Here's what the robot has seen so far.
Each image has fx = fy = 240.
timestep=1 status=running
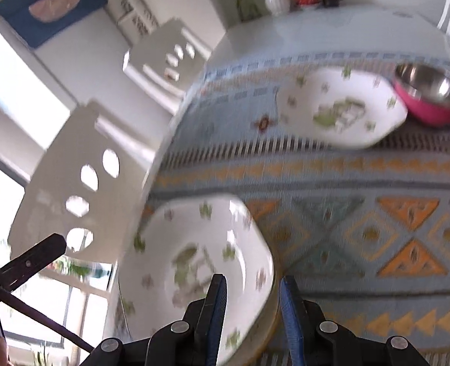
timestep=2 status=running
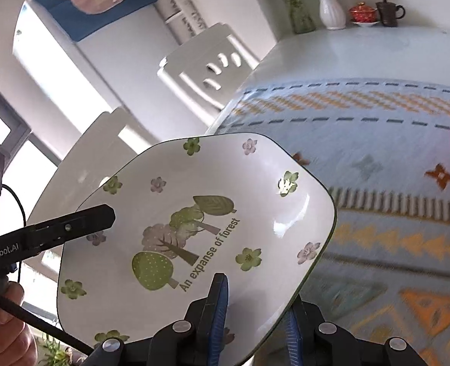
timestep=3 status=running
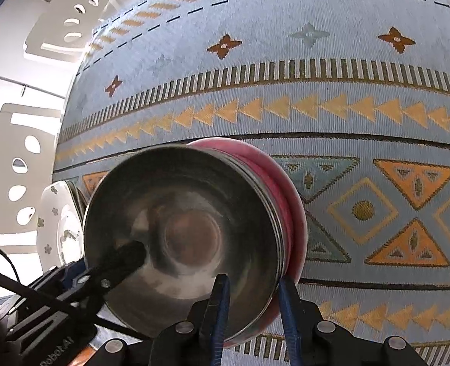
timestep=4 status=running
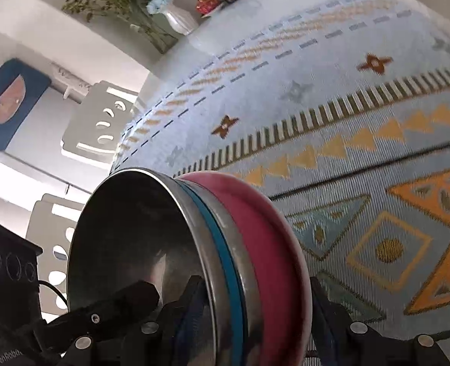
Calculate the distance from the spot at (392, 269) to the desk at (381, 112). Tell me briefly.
Around 13.4 centimeters, point to point.

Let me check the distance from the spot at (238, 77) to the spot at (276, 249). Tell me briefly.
Just about 32.1 centimeters.

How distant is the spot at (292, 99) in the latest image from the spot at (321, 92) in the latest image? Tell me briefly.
About 3.4 centimeters.

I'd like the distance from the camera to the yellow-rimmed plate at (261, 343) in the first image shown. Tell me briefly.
17.0 centimeters from the camera.

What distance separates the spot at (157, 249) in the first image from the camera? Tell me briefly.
Estimated at 27.7 centimeters.

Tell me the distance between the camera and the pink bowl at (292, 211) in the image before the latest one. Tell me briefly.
Depth: 13.3 centimeters.

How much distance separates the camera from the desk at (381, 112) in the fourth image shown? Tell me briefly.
I'd say 16.9 centimeters.

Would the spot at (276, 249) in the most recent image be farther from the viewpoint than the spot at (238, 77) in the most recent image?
No

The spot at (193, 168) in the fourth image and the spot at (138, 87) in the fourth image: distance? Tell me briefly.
Just about 83.2 centimeters.

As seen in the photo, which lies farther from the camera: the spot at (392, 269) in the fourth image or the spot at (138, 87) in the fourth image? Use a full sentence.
I'd go with the spot at (138, 87) in the fourth image.

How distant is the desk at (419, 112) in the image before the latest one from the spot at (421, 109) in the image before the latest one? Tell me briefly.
It comes to 0.3 centimeters.

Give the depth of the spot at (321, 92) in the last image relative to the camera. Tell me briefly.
It's roughly 22.5 centimeters from the lens.

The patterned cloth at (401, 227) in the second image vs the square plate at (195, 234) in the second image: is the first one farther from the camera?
Yes

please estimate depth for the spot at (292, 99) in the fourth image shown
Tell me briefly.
Around 24.6 centimeters.

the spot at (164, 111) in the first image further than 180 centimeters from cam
No

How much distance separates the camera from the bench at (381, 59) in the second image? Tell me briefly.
I'd estimate 41.3 centimeters.

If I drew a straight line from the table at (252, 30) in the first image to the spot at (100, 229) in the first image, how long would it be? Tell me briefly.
approx 76.9 centimeters

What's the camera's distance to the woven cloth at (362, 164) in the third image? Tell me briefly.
About 17.6 centimeters.

